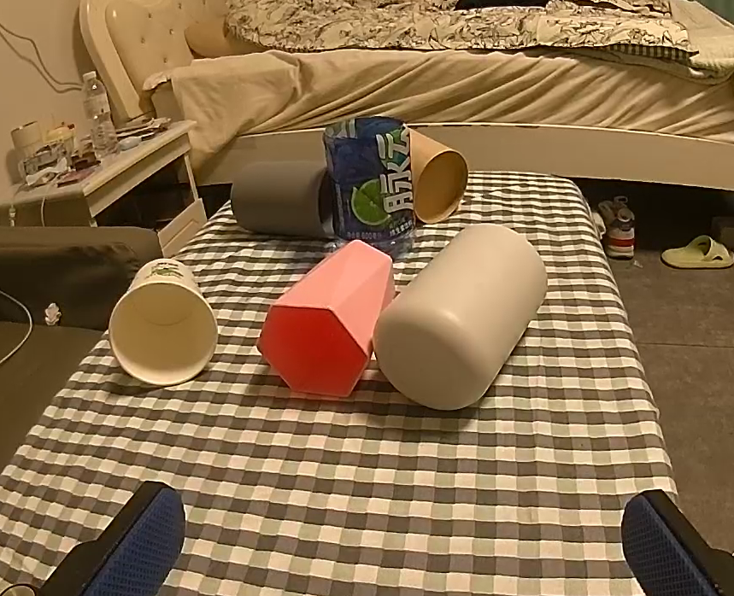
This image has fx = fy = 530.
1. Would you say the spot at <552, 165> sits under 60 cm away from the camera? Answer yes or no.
no
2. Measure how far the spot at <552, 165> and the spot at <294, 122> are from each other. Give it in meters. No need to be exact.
0.69 m
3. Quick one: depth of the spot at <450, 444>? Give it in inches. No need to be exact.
10 in
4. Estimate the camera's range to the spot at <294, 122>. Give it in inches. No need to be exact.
54 in
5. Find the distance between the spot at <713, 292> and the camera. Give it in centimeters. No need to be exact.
120 cm
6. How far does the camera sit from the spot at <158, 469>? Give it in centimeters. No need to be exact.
27 cm
